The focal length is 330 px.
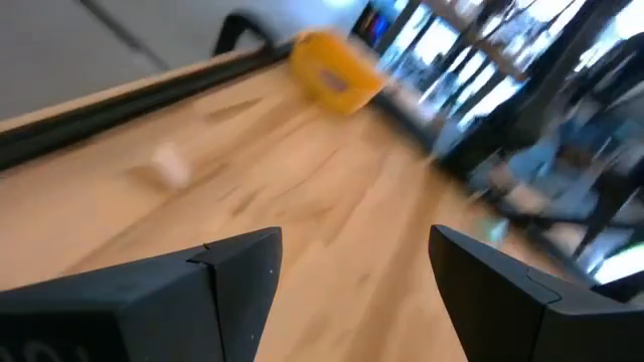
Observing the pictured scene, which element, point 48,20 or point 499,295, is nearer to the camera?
point 499,295

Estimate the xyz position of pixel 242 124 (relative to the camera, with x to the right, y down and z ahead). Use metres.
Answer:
(-0.107, -0.077, 0.418)

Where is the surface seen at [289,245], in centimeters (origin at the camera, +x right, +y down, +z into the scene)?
(-3.8, 6.5, 34.8)

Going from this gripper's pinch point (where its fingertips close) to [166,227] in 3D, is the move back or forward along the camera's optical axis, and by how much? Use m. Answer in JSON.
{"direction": "forward", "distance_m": 0.183}

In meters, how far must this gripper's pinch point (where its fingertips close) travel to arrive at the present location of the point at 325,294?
0.245

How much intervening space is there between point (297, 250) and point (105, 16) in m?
1.885

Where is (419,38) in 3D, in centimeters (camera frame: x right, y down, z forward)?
(79.0, -122.8, 273.2)

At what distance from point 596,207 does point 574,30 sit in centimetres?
29.1

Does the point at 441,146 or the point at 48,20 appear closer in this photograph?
the point at 441,146

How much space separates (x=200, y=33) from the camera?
1917 mm

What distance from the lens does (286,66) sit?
1.800 ft

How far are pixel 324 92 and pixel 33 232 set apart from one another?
405mm

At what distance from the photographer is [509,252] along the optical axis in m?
0.558

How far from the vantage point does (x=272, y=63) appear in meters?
0.532

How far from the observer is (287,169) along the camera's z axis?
41.2 centimetres

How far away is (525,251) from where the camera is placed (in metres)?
0.586

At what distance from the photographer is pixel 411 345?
35.0 cm

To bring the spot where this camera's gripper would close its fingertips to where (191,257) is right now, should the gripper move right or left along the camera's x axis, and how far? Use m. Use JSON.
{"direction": "left", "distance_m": 0.038}

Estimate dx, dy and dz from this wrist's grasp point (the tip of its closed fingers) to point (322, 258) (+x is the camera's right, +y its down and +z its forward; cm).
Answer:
(-1.3, 6.3, 24.9)

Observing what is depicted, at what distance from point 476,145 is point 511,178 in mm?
107

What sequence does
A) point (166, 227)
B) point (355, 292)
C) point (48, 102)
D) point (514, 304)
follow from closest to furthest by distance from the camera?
point (514, 304), point (166, 227), point (355, 292), point (48, 102)

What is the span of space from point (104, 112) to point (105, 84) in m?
1.325

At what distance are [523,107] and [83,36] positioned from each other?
70.41 inches

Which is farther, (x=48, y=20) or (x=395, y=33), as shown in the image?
(x=395, y=33)

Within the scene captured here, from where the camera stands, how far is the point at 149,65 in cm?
156.4

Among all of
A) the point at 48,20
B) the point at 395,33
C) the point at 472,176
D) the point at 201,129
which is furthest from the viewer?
the point at 395,33

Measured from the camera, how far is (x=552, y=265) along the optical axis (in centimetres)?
60.6
